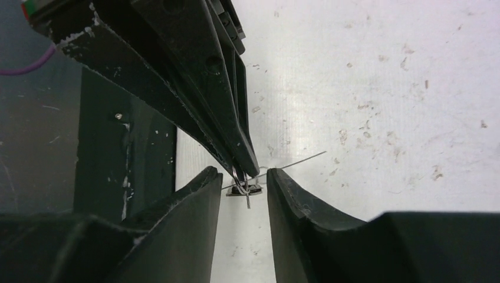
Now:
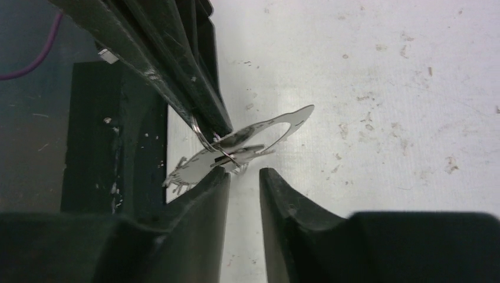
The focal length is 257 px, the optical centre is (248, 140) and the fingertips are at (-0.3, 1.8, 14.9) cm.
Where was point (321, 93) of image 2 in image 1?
[324, 100]
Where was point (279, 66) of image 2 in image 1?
[286, 71]
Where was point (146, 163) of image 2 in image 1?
[156, 159]
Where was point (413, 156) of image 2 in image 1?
[403, 163]
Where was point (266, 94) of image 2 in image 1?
[273, 97]
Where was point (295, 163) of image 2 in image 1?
[296, 165]
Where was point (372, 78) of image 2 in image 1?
[373, 88]
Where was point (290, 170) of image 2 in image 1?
[292, 171]
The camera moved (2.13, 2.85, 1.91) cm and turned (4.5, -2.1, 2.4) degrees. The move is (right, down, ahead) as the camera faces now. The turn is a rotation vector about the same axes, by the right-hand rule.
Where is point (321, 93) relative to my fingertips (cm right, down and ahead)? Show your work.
Same point in image 1: (324, 100)
Lens distortion: small
Corrected for the turn = (324, 100) rotated by (-4.5, 2.1, -2.4) degrees = (332, 117)
Parallax in y = 117 - 93 = 24 px
Pixels from centre = 117 - 140 = -23 px
Depth = (focal length · move down - pixels from centre · move ahead) / parallax = (257 · 2.85 - (-23) · 1.91) / 24 = (732.45 - (-43.93)) / 24 = 776.38 / 24 = 32.3 cm
Right of the camera ≈ 9.3 cm
Down from the camera ≈ -6.0 cm
Offset = (right, down, depth) - fingertips = (9.3, -6.0, 32.3) - (-0.3, 1.8, 14.9) = (9.6, -7.8, 17.4) cm
Between the fingers? no
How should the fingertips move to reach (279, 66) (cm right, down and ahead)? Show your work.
Same point in image 1: (286, 71)
Lens distortion: small
Corrected for the turn = (286, 71) rotated by (-4.5, 2.1, -2.4) degrees = (292, 90)
Parallax in y = 90 - 66 = 24 px
Pixels from centre = 90 - 140 = -50 px
Depth = (focal length · move down - pixels from centre · move ahead) / parallax = (257 · 2.85 - (-50) · 1.91) / 24 = (732.45 - (-95.5)) / 24 = 827.95 / 24 = 34.5 cm
Right of the camera = (x - centre x) · depth / focal length = (279 - 248) · 34.5 / 257 = 4.2 cm
Down from the camera = (y - centre y) · depth / focal length = (66 - 140) · 34.5 / 257 = -9.9 cm
Offset = (right, down, depth) - fingertips = (4.2, -9.9, 34.5) - (-0.3, 1.8, 14.9) = (4.5, -11.7, 19.6) cm
Between the fingers? no
